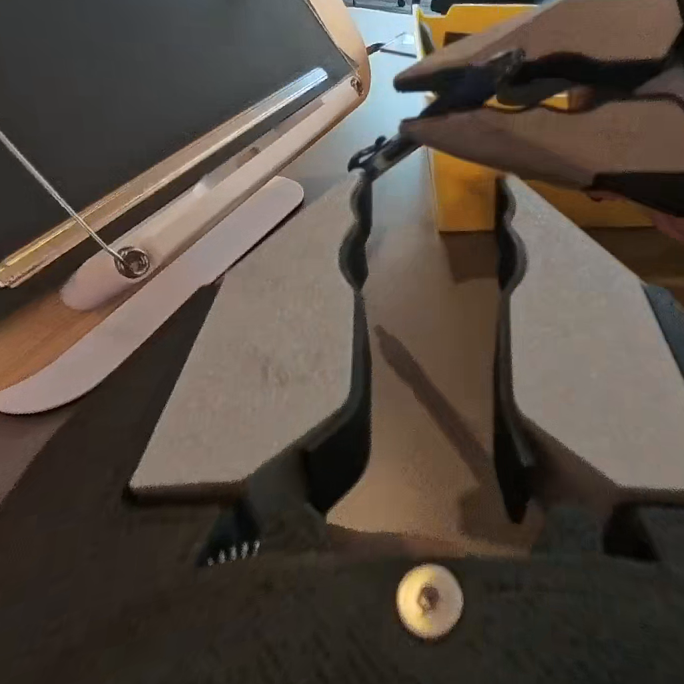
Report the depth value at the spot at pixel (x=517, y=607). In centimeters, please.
approx. 5.4 cm

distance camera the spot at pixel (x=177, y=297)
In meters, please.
approx. 0.328 m

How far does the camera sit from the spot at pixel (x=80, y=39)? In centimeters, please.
approx. 21.3 cm

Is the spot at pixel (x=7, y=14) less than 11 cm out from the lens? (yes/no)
no

